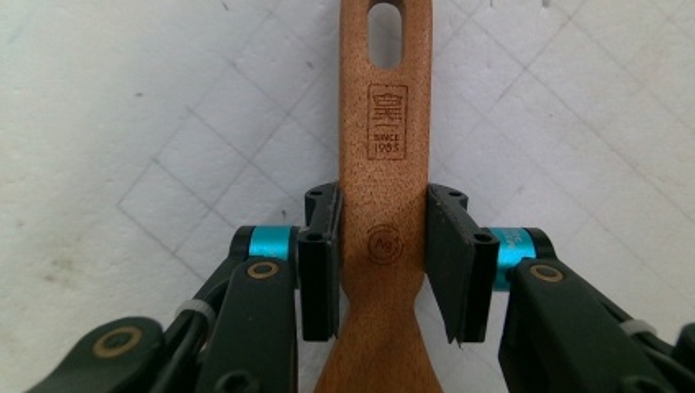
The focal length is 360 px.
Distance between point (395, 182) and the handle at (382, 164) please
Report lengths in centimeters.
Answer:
roughly 0.5 cm
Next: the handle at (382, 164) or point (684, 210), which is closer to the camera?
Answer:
The handle at (382, 164), by the look of it.
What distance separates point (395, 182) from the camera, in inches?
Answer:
Somewhere near 3.4 in.
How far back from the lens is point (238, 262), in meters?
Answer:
Depth: 0.075 m.
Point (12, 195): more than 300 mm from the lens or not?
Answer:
no
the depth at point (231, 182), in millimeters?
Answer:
114 mm.
